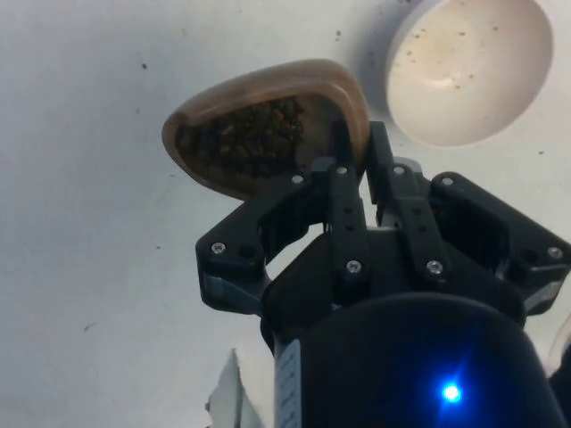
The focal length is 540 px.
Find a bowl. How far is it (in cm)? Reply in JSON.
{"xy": [468, 61], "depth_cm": 41.8}
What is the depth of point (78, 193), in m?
0.459
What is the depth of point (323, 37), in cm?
39.7
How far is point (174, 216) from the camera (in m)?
0.482
